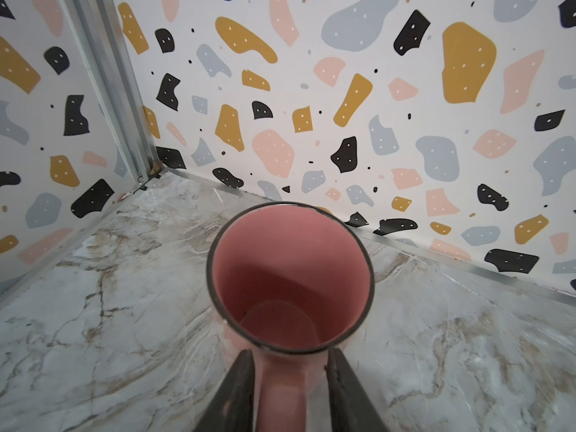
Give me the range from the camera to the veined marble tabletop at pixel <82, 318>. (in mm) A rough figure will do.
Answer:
208
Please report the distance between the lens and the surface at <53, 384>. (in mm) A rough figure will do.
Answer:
175
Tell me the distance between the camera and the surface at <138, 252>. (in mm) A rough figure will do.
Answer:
259
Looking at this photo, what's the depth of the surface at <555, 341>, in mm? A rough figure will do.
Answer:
235
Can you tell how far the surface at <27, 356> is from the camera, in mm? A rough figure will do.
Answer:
185
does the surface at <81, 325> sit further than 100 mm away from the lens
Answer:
Yep.
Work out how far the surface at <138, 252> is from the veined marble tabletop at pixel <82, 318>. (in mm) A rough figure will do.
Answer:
70
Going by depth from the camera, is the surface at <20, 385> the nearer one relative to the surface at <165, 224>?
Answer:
Yep.
